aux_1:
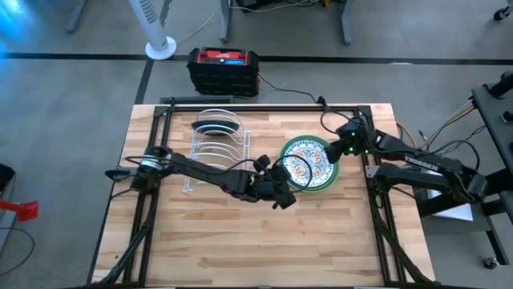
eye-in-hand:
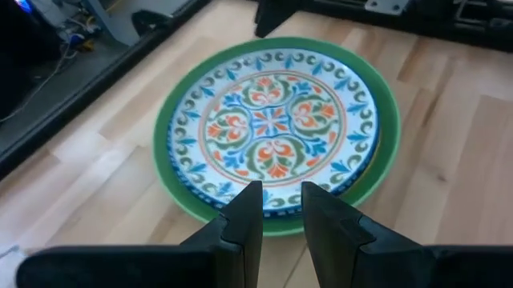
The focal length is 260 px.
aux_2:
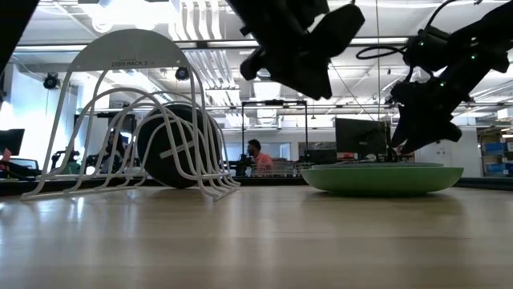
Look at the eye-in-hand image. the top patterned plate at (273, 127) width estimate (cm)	20.1
